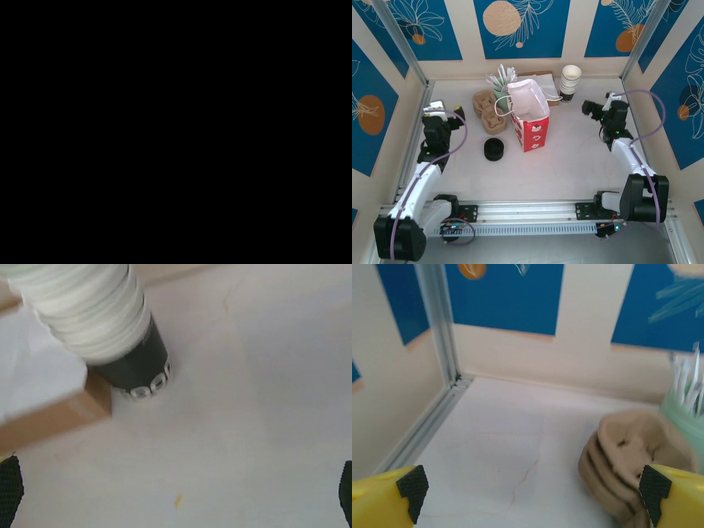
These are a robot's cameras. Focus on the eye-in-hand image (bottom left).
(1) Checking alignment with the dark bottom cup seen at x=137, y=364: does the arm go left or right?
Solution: left
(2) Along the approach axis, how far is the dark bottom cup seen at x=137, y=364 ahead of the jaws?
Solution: 7.7 inches
